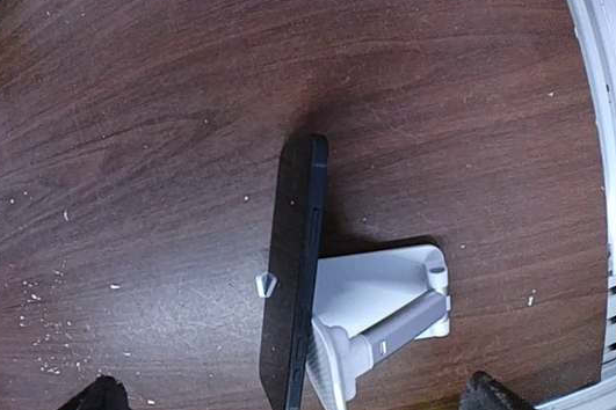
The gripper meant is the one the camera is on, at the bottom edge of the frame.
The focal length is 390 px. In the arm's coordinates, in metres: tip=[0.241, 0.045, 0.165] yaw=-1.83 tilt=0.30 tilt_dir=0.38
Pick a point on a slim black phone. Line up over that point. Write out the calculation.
Slim black phone: at (295, 278)
Spot straight below the gripper: (337, 236)
Error right in the picture ≈ -0.014 m
Error up in the picture ≈ -0.001 m
Picture right, in the arm's axes = (cos(yaw), sin(yaw)) = (cos(-1.83), sin(-1.83)) = (-0.256, -0.967)
Picture up, in the arm's axes = (-sin(yaw), cos(yaw)) = (0.967, -0.256)
Move = error right × picture right + error up × picture up = -0.014 × (-0.256, -0.967) + (-0.001) × (0.967, -0.256) = (0.003, 0.014) m
Goal = tip + move = (0.241, 0.045) + (0.003, 0.014) = (0.244, 0.059) m
Length of the move = √(0.003² + 0.014²) = 0.014 m
Lined up already (within 0.02 m)? 0.014 < 0.02, so yes
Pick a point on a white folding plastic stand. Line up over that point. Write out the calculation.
White folding plastic stand: at (379, 306)
Spot straight below the gripper: (337, 236)
Error right in the picture ≈ 0.030 m
Error up in the picture ≈ -0.045 m
Picture right, in the arm's axes = (cos(yaw), sin(yaw)) = (cos(-1.83), sin(-1.83)) = (-0.256, -0.967)
Picture up, in the arm's axes = (-sin(yaw), cos(yaw)) = (0.967, -0.256)
Move = error right × picture right + error up × picture up = 0.030 × (-0.256, -0.967) + (-0.045) × (0.967, -0.256) = (-0.051, -0.017) m
Goal = tip + move = (0.241, 0.045) + (-0.051, -0.017) = (0.190, 0.028) m
Length of the move = √((-0.051)² + (-0.017)²) = 0.054 m
Lined up already (within 0.02 m)? 0.054 ≥ 0.02, so no
